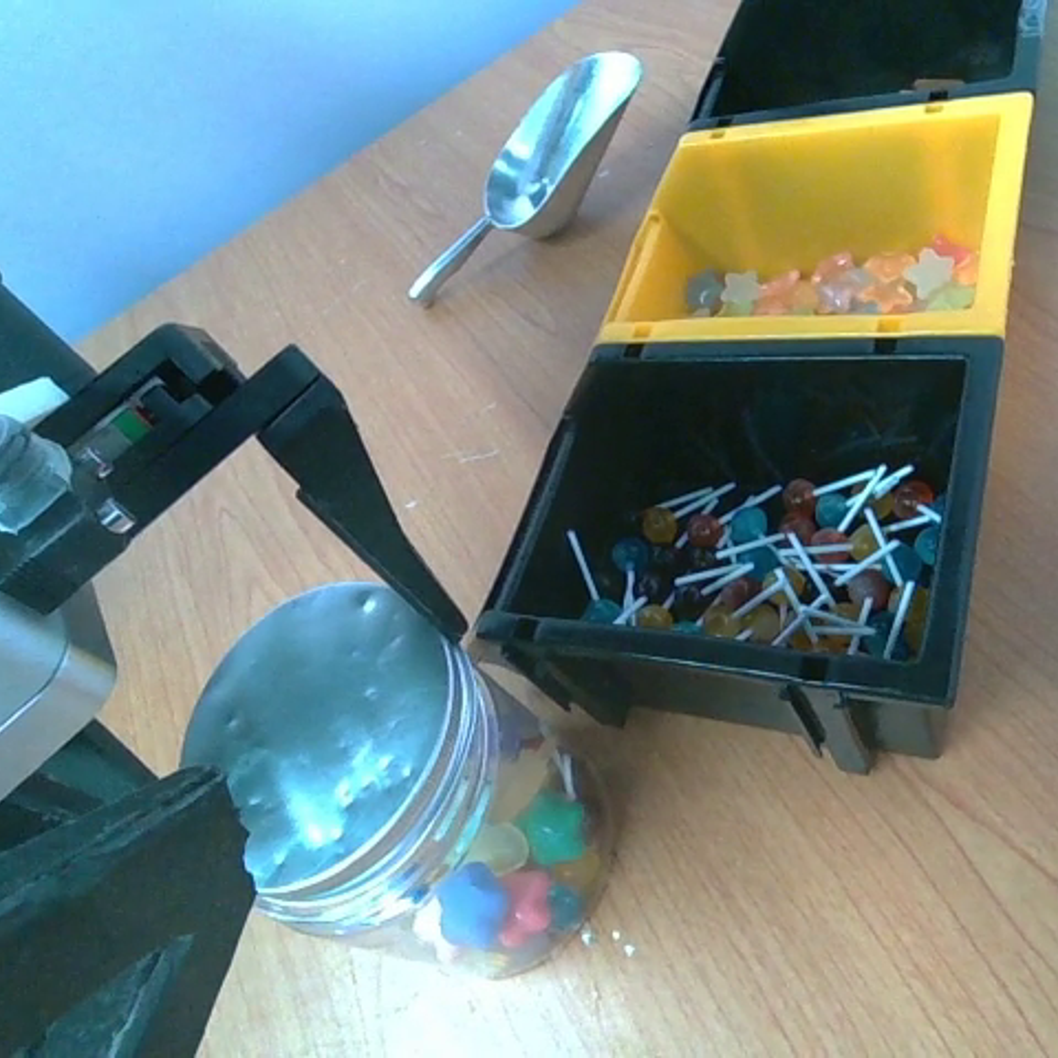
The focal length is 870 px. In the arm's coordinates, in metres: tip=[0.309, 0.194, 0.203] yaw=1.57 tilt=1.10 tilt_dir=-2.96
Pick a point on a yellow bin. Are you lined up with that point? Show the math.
Yellow bin: at (827, 188)
Where the gripper would land, going straight down: (883, 1021)
Error right in the picture ≈ 0.025 m (as if seen from straight overhead; perspective puts the point's pixel left of the landing spot)
Error up in the picture ≈ 0.301 m
Picture right, in the arm's axes = (cos(yaw), sin(yaw)) = (cos(1.57), sin(1.57)) = (0.001, 1.000)
Picture up, in the arm's axes = (-sin(yaw), cos(yaw)) = (-1.000, 0.001)
Move = error right * picture right + error up * picture up = 0.025 * (0.001, 1.000) + 0.301 * (-1.000, 0.001) = (-0.301, 0.025) m
Target = tip + move = (0.309, 0.194) + (-0.301, 0.025) = (0.008, 0.219) m
Distance to move = sqrt((-0.301)^2 + 0.025^2) = 0.302 m
Lined up (within 0.02 m)? 0.302 >= 0.02, so no
